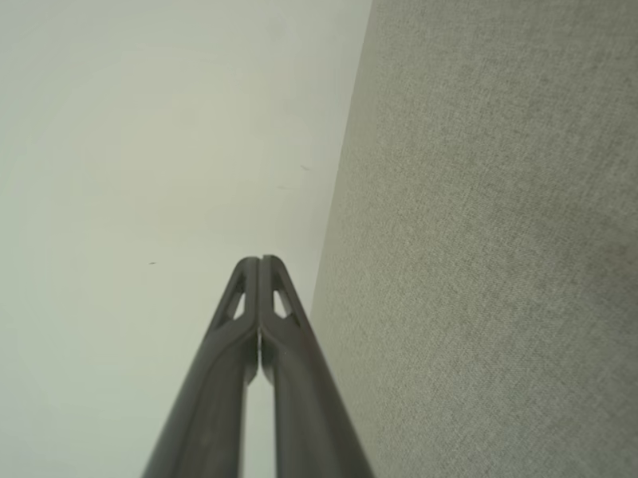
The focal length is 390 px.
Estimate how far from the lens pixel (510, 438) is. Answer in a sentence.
Pixel (510, 438) sits about 175 millimeters away.
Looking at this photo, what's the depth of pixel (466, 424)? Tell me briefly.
Depth: 201 millimeters.
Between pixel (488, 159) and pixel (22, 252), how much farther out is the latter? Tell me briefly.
Roughly 272 millimeters farther from the camera.
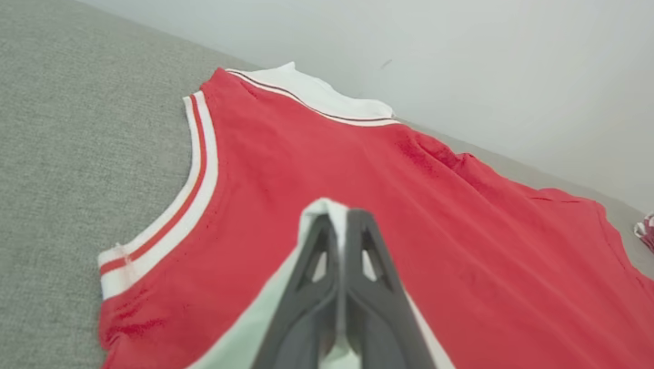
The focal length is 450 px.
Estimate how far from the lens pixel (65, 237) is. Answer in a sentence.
Pixel (65, 237) sits about 187 millimeters away.
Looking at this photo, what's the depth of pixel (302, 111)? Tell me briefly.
Depth: 346 millimeters.
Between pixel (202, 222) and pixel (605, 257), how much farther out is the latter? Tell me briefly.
Roughly 168 millimeters farther from the camera.
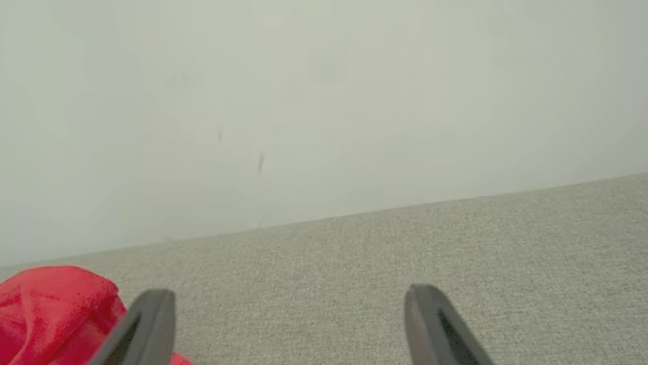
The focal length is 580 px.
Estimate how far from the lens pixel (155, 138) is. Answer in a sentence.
Pixel (155, 138) sits about 589 millimeters away.
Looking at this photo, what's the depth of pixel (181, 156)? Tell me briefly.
Depth: 593 millimeters.
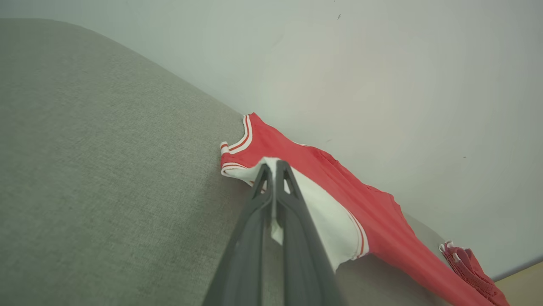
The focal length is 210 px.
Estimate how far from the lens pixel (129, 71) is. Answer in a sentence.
Pixel (129, 71) sits about 289 millimeters away.
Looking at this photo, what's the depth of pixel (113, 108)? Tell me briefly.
Depth: 218 millimeters.
